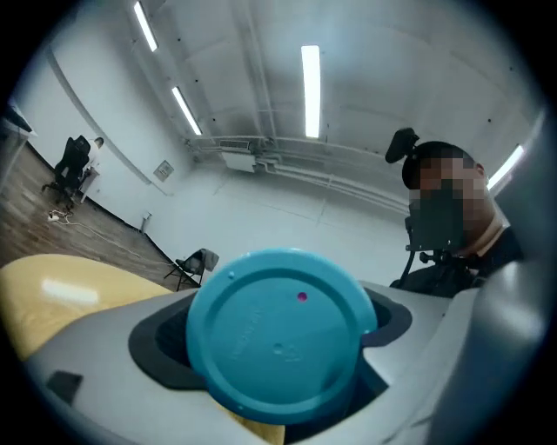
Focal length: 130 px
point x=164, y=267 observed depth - 238 cm
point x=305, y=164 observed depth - 321 cm
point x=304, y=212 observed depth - 287 cm
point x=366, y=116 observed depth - 178 cm
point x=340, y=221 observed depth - 264 cm
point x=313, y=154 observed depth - 293 cm
